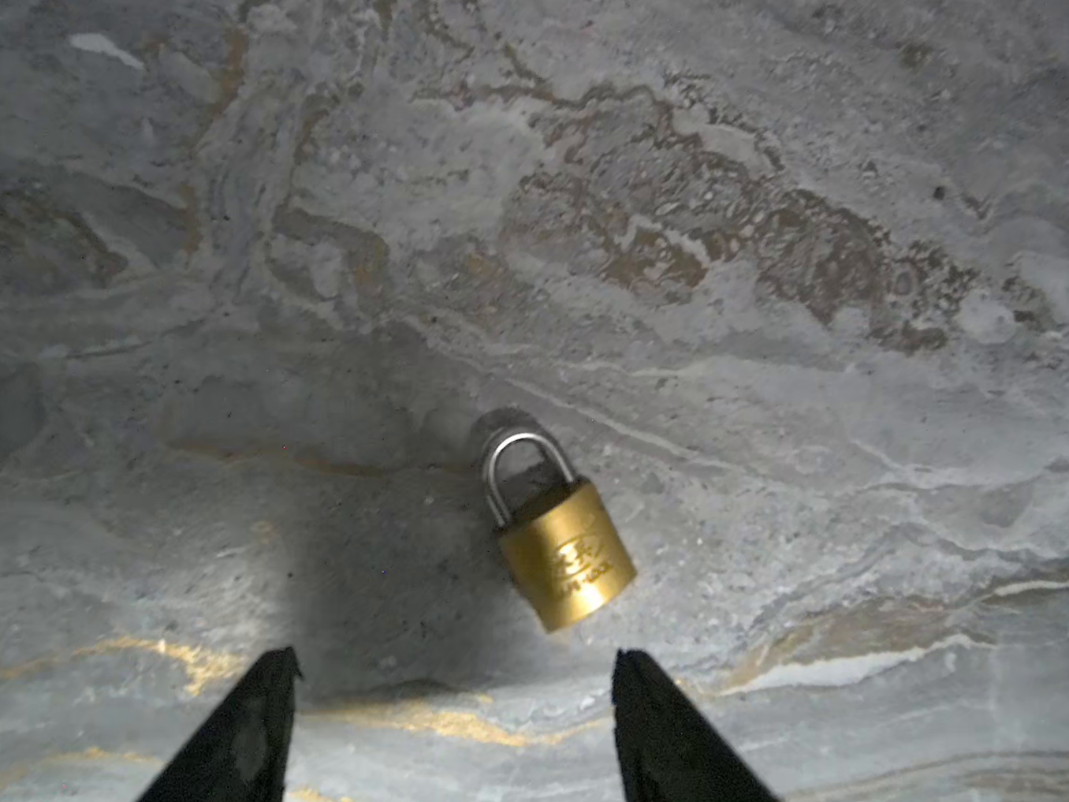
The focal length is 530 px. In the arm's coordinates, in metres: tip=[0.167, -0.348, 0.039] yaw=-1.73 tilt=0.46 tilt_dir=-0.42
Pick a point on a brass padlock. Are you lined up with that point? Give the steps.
Brass padlock: at (561, 546)
Spot straight below the gripper: (435, 612)
Offset right in the picture ≈ 0.026 m
Offset up in the picture ≈ 0.017 m
Picture right, in the arm's axes = (cos(yaw), sin(yaw)) = (cos(-1.73), sin(-1.73)) = (-0.159, -0.987)
Picture up, in the arm's axes = (-sin(yaw), cos(yaw)) = (0.987, -0.159)
Move = offset right · picture right + offset up · picture up = 0.026 · (-0.159, -0.987) + 0.017 · (0.987, -0.159) = (0.013, -0.028) m
New position = tip + move = (0.167, -0.348) + (0.013, -0.028) = (0.180, -0.376) m
Distance to move = √(0.013² + (-0.028)²) = 0.031 m
Lined up (within 0.02 m)? 0.031 ≥ 0.02, so no
